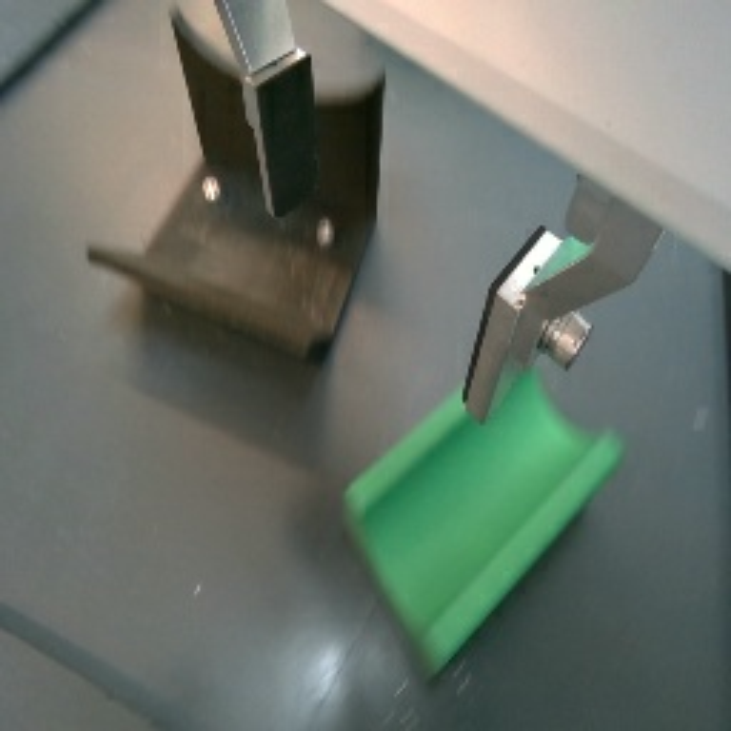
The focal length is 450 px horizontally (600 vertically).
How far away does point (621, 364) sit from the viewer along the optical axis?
9.52 inches

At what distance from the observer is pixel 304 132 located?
6.40 inches

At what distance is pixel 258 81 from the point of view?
145 mm

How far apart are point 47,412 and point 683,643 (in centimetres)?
30.5

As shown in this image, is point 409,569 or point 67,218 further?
point 67,218

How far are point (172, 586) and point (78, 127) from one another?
0.854ft

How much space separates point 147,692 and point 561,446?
0.190 metres

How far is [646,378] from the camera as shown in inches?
9.38

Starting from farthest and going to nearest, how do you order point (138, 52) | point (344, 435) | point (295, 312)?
point (138, 52)
point (295, 312)
point (344, 435)

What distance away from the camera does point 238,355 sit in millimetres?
239

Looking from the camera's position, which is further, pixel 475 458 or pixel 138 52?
pixel 138 52

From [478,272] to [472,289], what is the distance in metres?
0.011

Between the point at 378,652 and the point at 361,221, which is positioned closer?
the point at 378,652

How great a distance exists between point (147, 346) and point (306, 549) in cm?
12.2

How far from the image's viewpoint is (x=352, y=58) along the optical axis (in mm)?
353

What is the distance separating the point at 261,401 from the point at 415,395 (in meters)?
0.079

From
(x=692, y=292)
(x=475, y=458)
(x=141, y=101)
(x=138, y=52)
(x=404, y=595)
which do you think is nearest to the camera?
(x=404, y=595)

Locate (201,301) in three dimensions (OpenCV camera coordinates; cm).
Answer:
(-7.3, -2.3, 20.9)

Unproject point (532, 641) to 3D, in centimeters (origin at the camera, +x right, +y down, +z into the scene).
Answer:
(7.3, 8.7, 18.5)

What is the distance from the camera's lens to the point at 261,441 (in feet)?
0.719

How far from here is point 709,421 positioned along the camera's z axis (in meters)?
0.228

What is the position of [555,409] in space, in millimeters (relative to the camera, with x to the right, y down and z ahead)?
(103, 17, 230)

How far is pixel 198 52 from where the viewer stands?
24.3 cm
